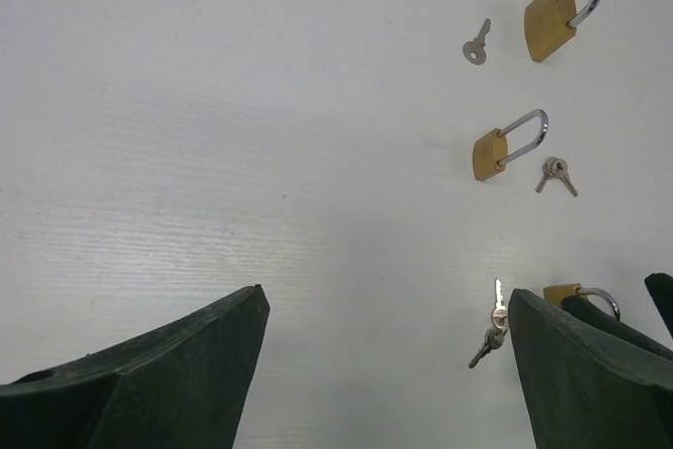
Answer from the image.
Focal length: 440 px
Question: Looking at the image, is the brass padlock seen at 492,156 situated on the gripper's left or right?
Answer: Right.

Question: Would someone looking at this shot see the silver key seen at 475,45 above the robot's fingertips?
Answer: Yes.

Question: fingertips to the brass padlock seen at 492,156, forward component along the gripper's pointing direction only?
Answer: Approx. 15.2 centimetres.

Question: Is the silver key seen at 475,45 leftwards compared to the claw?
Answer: No.

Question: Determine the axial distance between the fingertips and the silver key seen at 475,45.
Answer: Approx. 24.7 centimetres.

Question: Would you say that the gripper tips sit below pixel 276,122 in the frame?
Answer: Yes.

